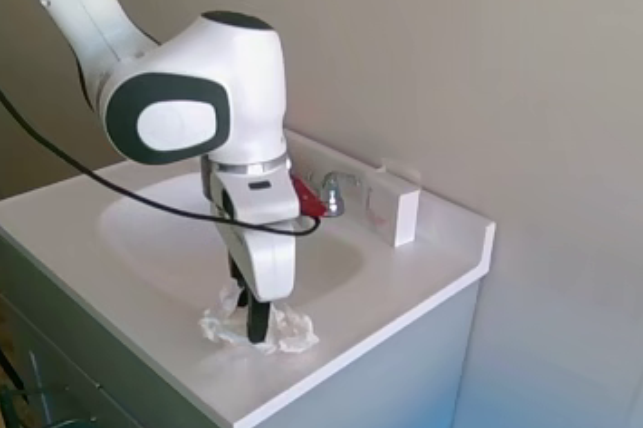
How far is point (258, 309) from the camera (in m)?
0.77
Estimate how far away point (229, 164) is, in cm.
68.5
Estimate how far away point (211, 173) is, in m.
0.70
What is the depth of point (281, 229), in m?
0.68
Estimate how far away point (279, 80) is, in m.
0.67
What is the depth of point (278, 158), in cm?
70.0
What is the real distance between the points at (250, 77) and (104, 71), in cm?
13.7
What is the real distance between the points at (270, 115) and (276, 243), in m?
0.12
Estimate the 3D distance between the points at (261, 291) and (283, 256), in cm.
4.0
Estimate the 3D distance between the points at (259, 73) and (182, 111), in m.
0.08
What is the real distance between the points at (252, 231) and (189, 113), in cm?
12.3
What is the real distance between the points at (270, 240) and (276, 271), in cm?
3.1
